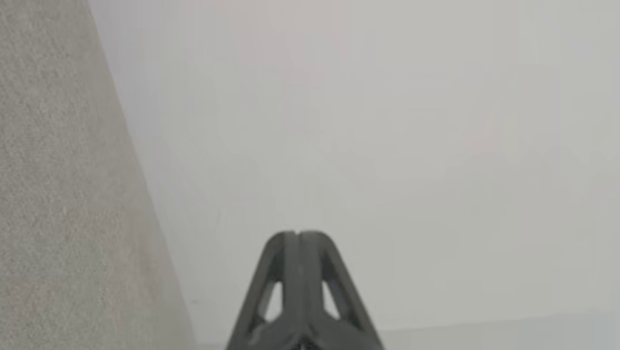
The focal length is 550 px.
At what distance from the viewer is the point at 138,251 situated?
445mm

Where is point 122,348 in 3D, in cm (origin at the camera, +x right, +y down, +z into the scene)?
(-13.0, 12.0, 38.3)

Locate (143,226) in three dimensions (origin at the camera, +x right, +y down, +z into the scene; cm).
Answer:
(-14.2, 4.3, 46.7)

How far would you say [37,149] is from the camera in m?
0.283

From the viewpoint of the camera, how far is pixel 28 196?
0.270 m

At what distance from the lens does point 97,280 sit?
1.138 feet

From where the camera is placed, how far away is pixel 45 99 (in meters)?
0.298

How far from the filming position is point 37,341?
269 millimetres

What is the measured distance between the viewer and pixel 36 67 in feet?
0.956

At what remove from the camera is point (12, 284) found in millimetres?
251

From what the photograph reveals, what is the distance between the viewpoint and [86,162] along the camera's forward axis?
34.5 cm
